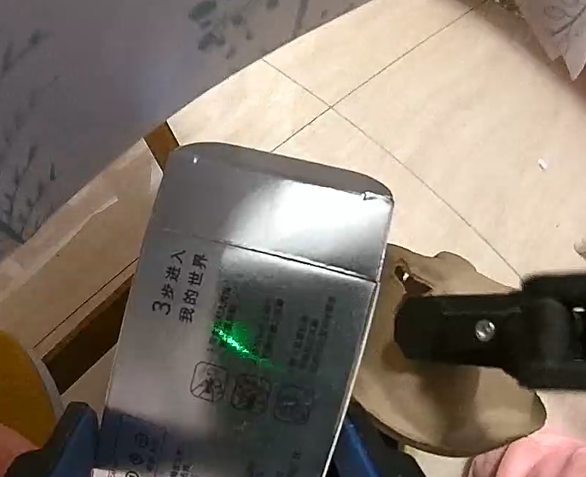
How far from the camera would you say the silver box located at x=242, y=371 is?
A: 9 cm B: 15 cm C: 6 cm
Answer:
A: 9 cm
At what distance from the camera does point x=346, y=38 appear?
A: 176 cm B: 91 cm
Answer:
B: 91 cm
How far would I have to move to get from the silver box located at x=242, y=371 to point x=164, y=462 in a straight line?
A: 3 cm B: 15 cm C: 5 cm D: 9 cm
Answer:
A: 3 cm
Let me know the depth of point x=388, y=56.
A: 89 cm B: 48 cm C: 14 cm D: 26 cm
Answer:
A: 89 cm
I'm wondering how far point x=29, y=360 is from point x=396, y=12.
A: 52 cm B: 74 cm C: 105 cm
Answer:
C: 105 cm
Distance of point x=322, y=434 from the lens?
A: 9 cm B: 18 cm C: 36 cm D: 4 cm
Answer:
A: 9 cm
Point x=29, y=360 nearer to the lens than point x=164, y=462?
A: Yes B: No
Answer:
B: No
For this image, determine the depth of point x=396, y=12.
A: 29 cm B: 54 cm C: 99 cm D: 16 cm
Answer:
C: 99 cm
